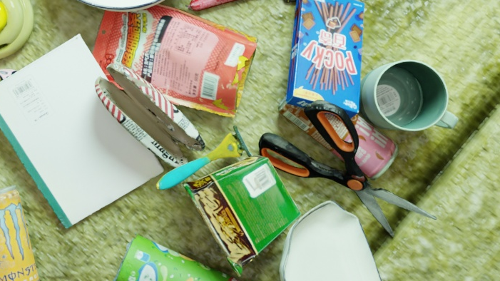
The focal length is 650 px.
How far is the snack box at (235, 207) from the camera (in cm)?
79.3
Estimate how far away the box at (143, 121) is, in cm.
81.2
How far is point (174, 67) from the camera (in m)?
0.80
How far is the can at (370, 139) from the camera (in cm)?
82.1
